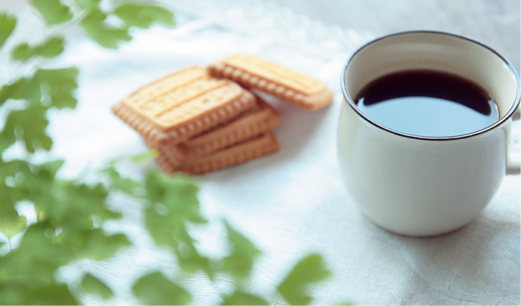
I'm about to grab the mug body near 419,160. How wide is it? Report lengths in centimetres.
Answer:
Maybe 9 centimetres.
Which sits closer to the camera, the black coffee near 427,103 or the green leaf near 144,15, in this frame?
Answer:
Looks like the green leaf.
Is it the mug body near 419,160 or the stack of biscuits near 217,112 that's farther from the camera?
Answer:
The stack of biscuits is more distant.
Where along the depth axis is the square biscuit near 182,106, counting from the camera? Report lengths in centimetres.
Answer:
That's 39 centimetres.
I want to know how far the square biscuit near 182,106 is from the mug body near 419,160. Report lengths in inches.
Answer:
It's about 5 inches.
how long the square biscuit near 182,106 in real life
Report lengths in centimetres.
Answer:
Looks like 7 centimetres.
